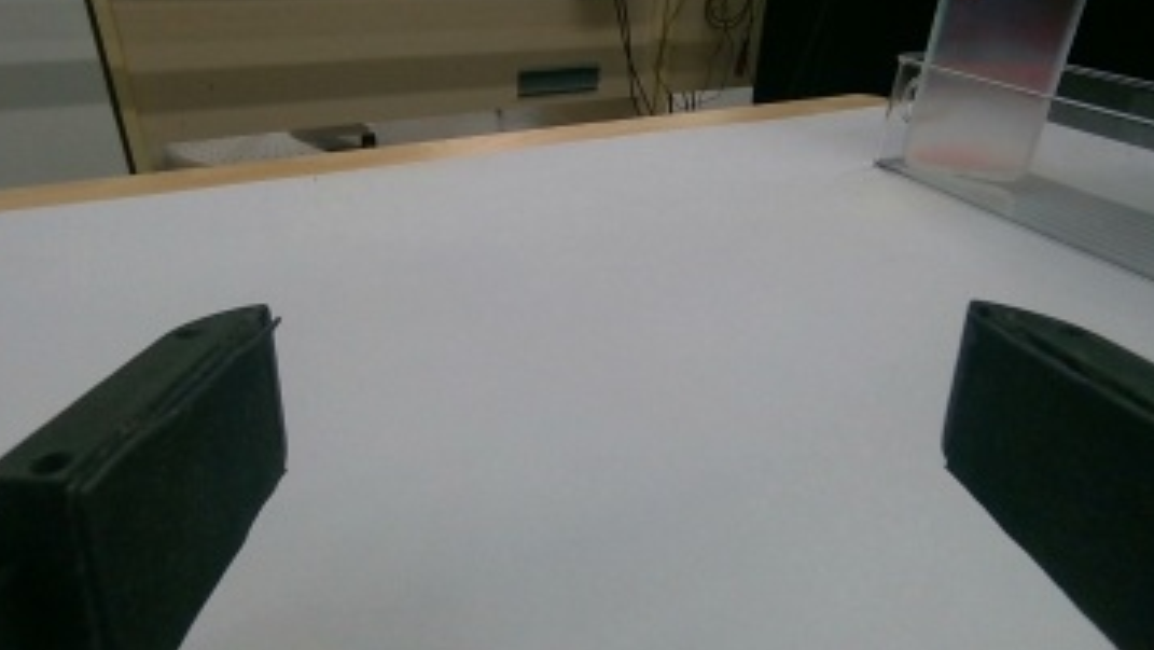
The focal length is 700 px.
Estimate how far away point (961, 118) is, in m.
0.42
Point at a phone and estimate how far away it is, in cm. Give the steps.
Position in the image: (1006, 21)
Endpoints: (932, 29), (1063, 65)
Span in pixels = √((1063 - 932)² + (65 - 29)²) = 136 px
Physical span ≈ 7.9 cm
Distance = focal length × physical span / span in pixels = 700 × 7.9 / 136 = 40.7 cm
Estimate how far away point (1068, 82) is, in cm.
44.3
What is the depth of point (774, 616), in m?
0.17
